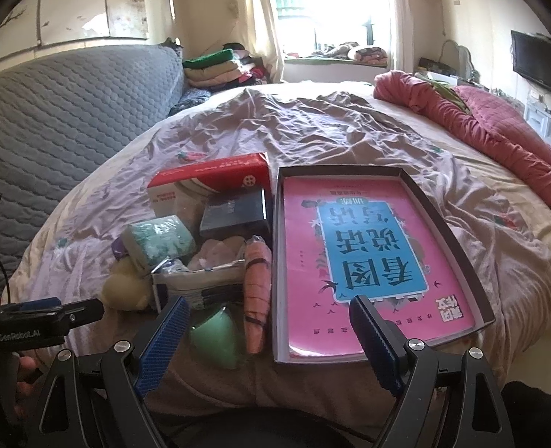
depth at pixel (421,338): 7 inches
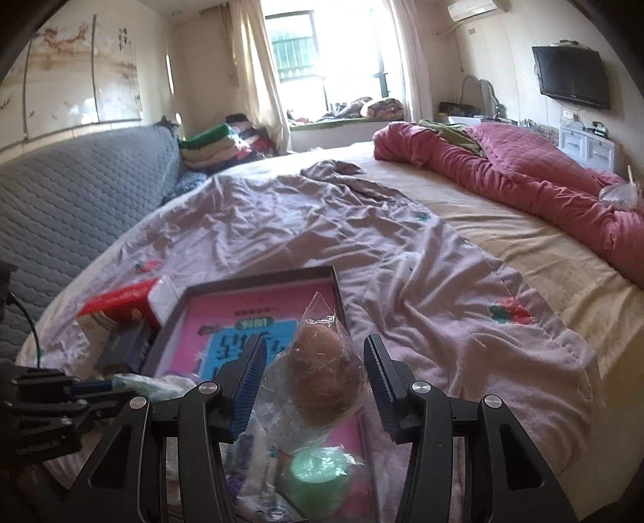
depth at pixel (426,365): 8 inches
